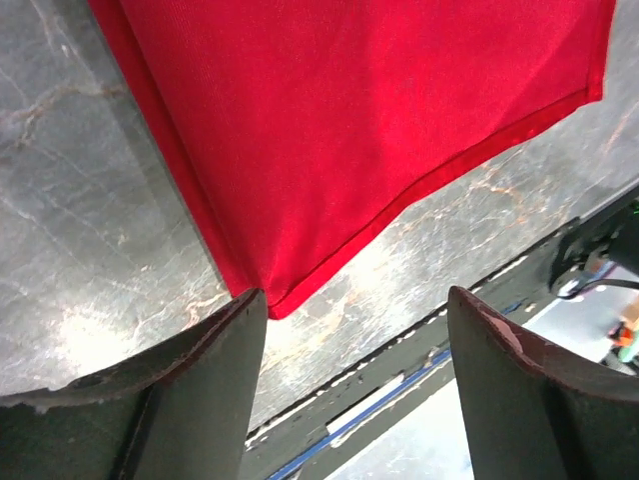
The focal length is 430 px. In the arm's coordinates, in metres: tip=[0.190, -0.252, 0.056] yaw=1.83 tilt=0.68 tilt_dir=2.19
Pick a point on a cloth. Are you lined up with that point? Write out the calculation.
Cloth: at (325, 105)
Spot straight below the gripper: (291, 235)
Error right in the picture ≈ 0.021 m
Error up in the picture ≈ 0.049 m
Picture right, in the arm's axes = (cos(yaw), sin(yaw)) = (cos(1.83), sin(1.83)) = (-0.256, 0.967)
Picture up, in the arm's axes = (-sin(yaw), cos(yaw)) = (-0.967, -0.256)
Move = error right × picture right + error up × picture up = 0.021 × (-0.256, 0.967) + 0.049 × (-0.967, -0.256) = (-0.053, 0.008) m
Target = tip + move = (0.190, -0.252) + (-0.053, 0.008) = (0.137, -0.244) m
Length of the move = √((-0.053)² + 0.008²) = 0.054 m
Lined up (within 0.02 m)? 0.054 ≥ 0.02, so no
